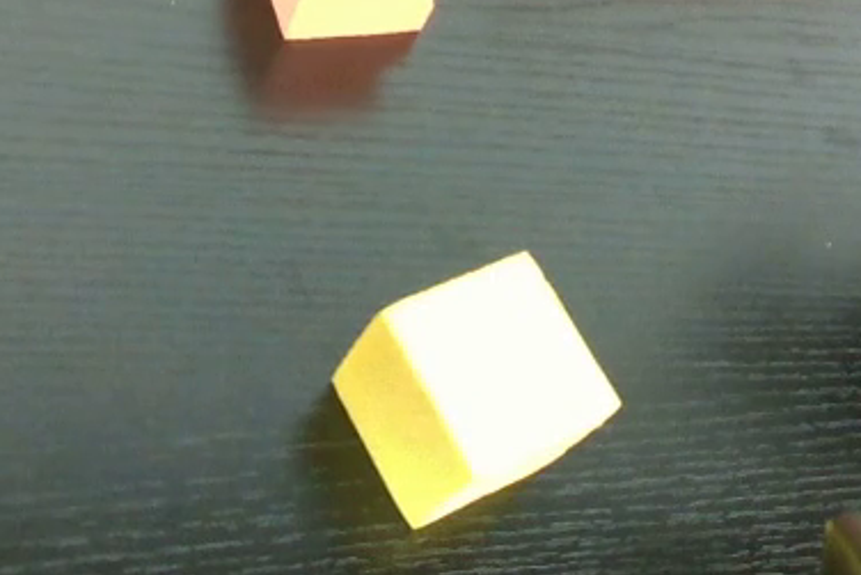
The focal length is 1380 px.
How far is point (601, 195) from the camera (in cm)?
33.6
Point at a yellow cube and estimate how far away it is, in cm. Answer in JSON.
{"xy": [472, 383], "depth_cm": 25.7}
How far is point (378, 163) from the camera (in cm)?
32.0
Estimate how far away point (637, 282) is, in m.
0.327
